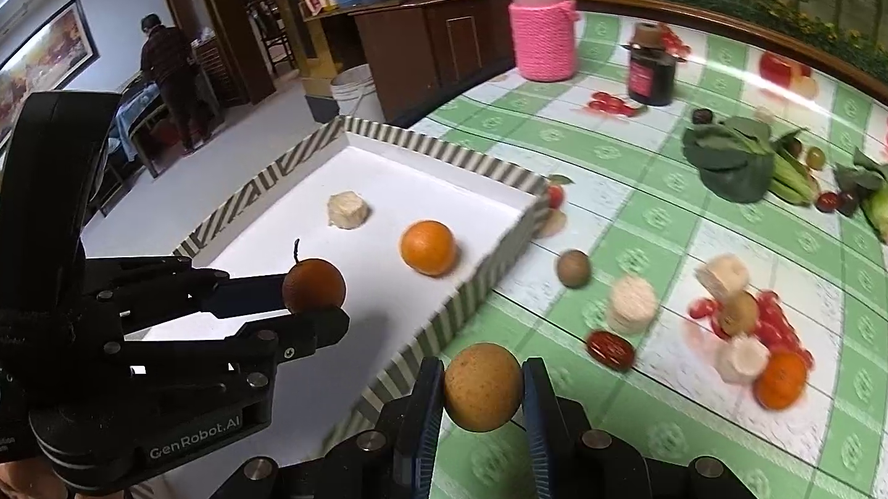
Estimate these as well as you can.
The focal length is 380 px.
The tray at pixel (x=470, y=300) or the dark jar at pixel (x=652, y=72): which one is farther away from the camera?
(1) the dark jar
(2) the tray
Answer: 1
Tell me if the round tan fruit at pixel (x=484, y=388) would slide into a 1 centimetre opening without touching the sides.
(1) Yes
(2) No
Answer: 2
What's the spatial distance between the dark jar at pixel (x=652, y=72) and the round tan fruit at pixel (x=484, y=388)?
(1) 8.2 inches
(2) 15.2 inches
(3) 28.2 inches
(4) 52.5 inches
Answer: 2
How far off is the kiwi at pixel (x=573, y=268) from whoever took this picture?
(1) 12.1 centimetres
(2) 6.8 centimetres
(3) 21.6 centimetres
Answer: 3
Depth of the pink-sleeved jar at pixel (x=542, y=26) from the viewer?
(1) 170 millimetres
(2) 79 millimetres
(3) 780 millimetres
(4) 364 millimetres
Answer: 4
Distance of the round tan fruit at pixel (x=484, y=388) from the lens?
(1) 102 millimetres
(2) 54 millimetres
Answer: 1
